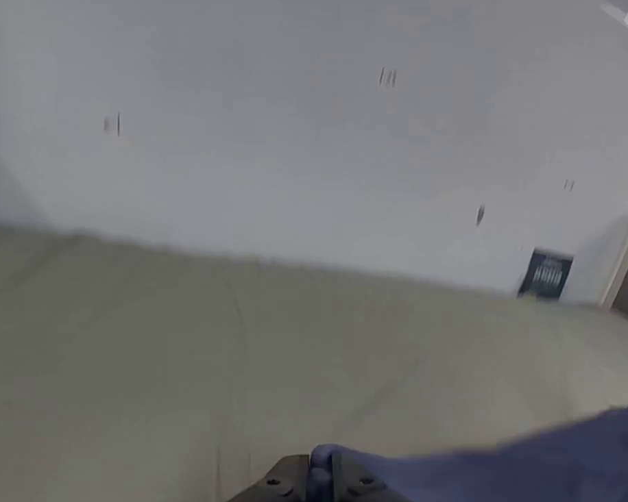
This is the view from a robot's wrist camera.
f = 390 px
The spot at pixel (241, 158) further away than the spot at pixel (244, 410)? Reply YES or NO. YES.
Who's closer to the camera, the spot at pixel (513, 396) or the spot at pixel (456, 292)? Use a full sentence. Between the spot at pixel (456, 292) and the spot at pixel (513, 396), the nearer to the camera turns out to be the spot at pixel (513, 396).
Please report the distance between the lens and the spot at pixel (143, 450). Use a full sentence. Looking through the camera, the spot at pixel (143, 450) is about 37.1 cm away.
I'm trying to figure out if the spot at pixel (414, 70) or the spot at pixel (75, 442) is closer to the camera. Which? Use a full sentence. Between the spot at pixel (414, 70) and the spot at pixel (75, 442), the one closer to the camera is the spot at pixel (75, 442).
Please compute the straight-line distance between the spot at pixel (241, 158) and the spot at pixel (513, 396). Use a full sentence. The straight-line distance between the spot at pixel (241, 158) and the spot at pixel (513, 396) is 77.6 cm.
